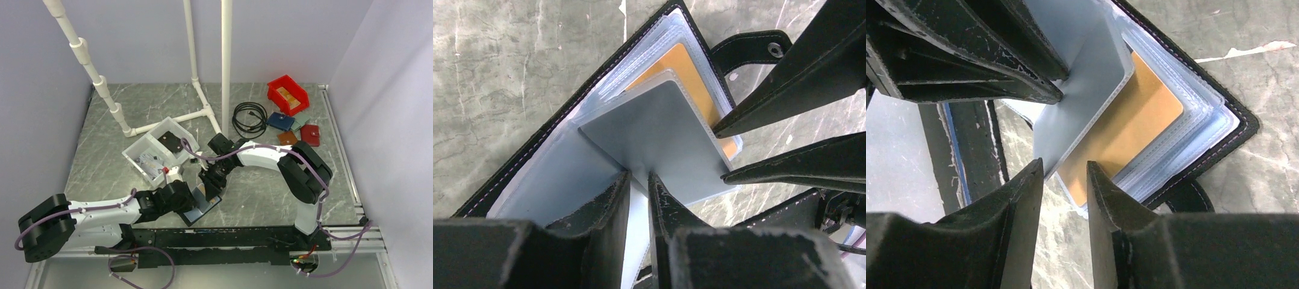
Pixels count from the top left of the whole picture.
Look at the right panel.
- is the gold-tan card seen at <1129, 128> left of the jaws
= No.
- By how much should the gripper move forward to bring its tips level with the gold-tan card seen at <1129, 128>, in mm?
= 6
